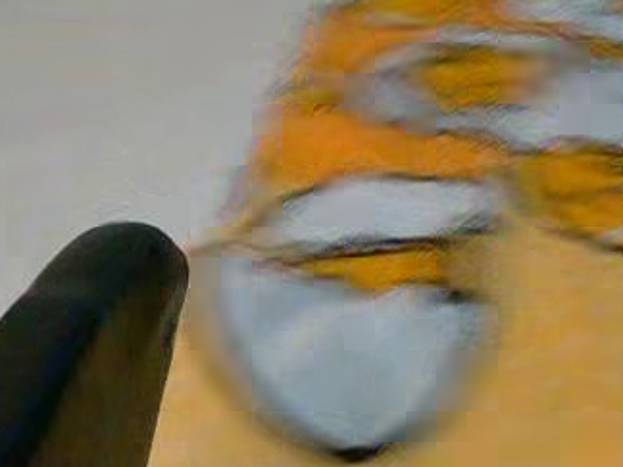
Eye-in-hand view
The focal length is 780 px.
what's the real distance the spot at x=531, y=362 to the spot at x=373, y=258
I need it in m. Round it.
0.11 m
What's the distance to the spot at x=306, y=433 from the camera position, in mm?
276 mm
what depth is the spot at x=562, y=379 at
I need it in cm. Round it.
32 cm
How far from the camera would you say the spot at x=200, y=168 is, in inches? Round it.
22 in
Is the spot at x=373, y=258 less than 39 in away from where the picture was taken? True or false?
true
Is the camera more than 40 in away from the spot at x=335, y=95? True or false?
false
